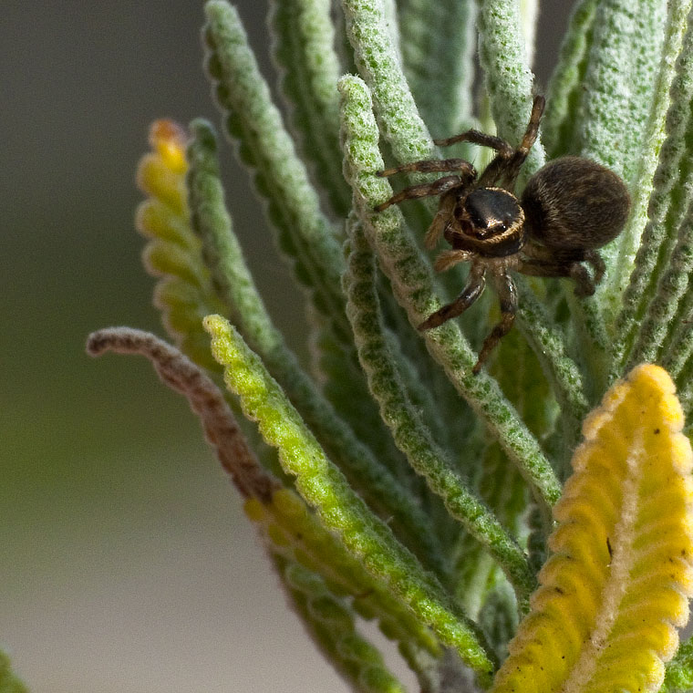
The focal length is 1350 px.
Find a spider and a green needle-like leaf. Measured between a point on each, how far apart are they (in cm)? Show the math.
Spider: at (517, 224), depth ≈ 4.5 cm
Green needle-like leaf: at (285, 361), depth ≈ 4.2 cm
Difference in the image plane ≈ 0.9 cm
Depth difference = 4.5 − 4.2 = 0.3 cm
Straight-line distance = √(difference in the image plane² + depth difference²) = √(0.9² + 0.3²) = 0.9 cm
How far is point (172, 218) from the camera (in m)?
0.049
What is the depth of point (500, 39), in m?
0.038
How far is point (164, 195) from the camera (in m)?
0.049
